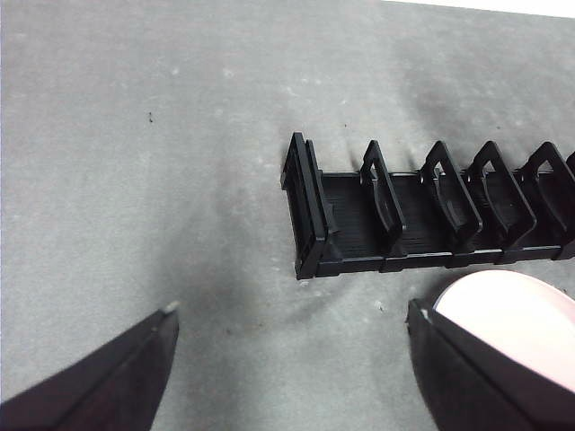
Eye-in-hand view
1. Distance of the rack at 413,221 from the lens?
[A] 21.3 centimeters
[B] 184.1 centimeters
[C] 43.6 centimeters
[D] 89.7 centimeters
C
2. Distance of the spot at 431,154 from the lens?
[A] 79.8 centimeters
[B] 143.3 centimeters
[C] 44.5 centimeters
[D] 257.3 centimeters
C
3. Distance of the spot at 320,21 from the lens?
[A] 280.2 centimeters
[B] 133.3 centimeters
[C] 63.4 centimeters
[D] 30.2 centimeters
C
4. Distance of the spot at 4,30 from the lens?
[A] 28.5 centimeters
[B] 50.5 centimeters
B
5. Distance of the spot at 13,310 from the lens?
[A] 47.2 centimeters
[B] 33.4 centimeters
B
